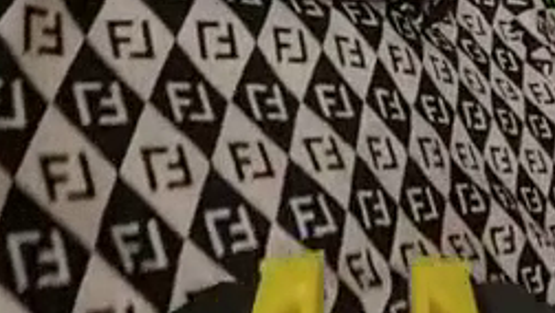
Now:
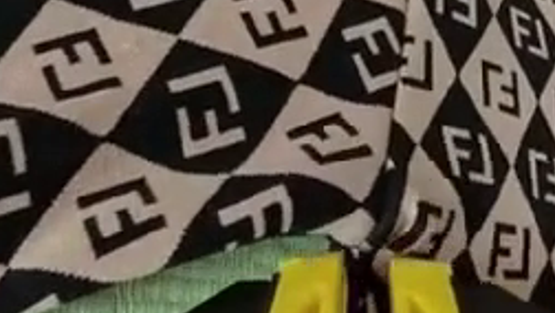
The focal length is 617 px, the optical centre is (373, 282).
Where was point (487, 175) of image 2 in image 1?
[30, 110]
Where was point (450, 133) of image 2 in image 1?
out of view
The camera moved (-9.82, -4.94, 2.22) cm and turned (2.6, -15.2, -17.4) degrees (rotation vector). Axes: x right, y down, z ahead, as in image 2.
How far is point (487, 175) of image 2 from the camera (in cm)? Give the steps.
Same point in image 1: (30, 110)
Lens distortion: too large to triangulate
Depth by eye ≈ 24.0 cm
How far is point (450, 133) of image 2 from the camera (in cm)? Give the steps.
Same point in image 1: out of view, so can't triangulate
Depth by eye ≈ 22.8 cm
